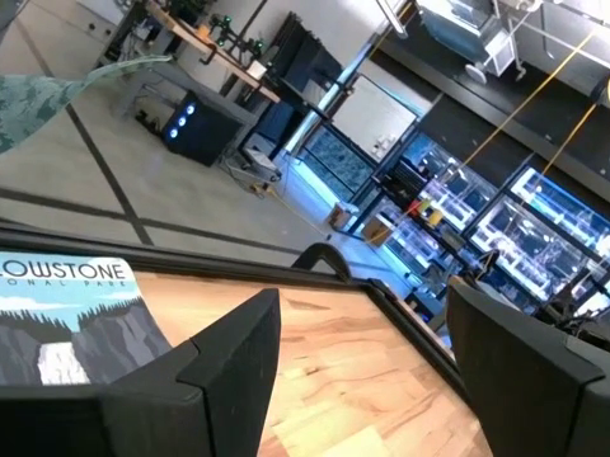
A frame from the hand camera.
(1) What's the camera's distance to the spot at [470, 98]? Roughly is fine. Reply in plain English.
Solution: The distance from the camera to the spot at [470, 98] is 4.5 m.
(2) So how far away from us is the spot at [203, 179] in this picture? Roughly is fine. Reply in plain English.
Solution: Measured from the camera, the spot at [203, 179] is 3.6 m away.
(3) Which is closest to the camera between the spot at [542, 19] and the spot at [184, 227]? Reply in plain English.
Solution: Depth-wise, of the spot at [542, 19] and the spot at [184, 227], the nearer is the spot at [184, 227].
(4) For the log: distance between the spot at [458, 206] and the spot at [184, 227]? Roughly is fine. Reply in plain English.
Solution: The estimated distance from the spot at [184, 227] to the spot at [458, 206] is 2.9 m.
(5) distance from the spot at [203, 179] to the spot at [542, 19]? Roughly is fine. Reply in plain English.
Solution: The Euclidean distance from the spot at [203, 179] to the spot at [542, 19] measures 3.5 m.
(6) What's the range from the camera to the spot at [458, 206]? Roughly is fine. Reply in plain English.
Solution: Looking through the camera, the spot at [458, 206] is about 4.3 m away.
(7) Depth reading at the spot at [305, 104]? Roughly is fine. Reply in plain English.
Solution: The camera sees the spot at [305, 104] at a depth of 4.3 m.
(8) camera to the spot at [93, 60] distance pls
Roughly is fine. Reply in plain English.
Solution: The distance from the camera to the spot at [93, 60] is 3.9 m.
